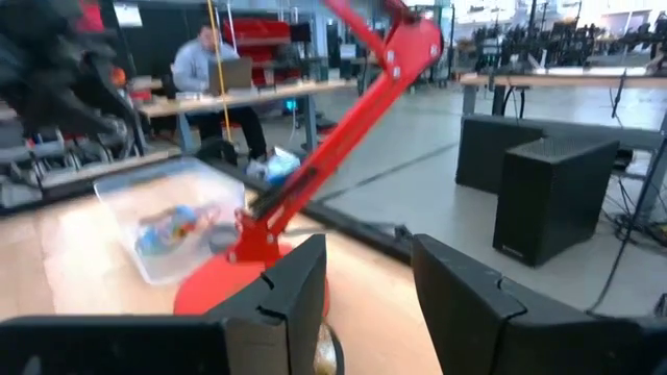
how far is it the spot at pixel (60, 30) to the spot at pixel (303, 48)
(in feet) 15.0 ft
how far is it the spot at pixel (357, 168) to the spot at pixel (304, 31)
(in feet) 8.0 ft
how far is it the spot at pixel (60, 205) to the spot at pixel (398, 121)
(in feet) 14.8 ft
